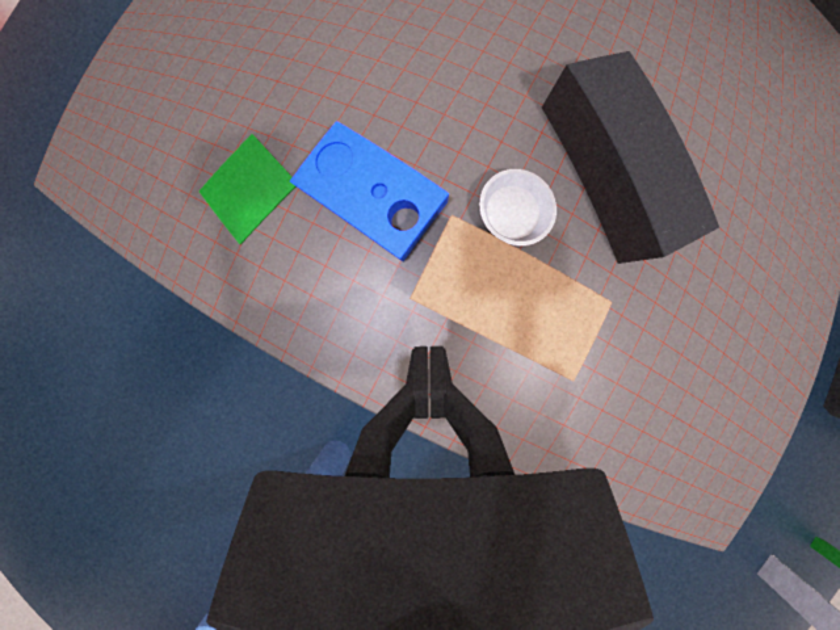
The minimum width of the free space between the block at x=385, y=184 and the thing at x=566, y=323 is 0.5in.
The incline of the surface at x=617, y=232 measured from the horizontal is 90°.
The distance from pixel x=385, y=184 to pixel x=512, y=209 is 4.3in.
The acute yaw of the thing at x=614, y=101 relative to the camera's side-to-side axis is 66°.
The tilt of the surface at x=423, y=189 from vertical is 90°.
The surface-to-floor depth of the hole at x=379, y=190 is 0.3in.
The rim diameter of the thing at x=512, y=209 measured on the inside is 2.3in.
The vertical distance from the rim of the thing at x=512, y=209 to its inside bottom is 0.8in.
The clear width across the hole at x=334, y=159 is 1.3in.
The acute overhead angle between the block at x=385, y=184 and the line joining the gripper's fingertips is 37°.
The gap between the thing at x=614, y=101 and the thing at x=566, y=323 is 1.8in.
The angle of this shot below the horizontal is 86°.
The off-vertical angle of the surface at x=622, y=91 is 90°.
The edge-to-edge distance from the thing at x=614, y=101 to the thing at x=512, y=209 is 1.7in.
